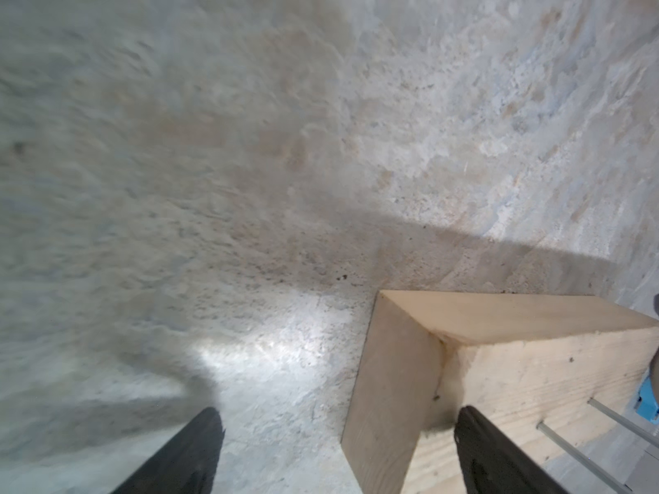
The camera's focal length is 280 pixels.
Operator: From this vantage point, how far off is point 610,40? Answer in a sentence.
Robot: That's 13 cm.
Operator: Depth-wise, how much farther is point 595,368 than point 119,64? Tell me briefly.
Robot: Approximately 7 cm.
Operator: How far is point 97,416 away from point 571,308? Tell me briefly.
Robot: Just about 22 cm.
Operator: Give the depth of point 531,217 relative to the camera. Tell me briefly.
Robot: Maybe 14 cm.
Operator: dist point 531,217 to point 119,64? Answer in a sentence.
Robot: I get 17 cm.
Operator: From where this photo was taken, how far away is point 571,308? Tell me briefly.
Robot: 15 cm, roughly.
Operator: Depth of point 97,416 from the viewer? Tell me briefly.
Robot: Estimated at 8 cm.
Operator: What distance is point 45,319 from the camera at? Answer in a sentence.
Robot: Its depth is about 7 cm.
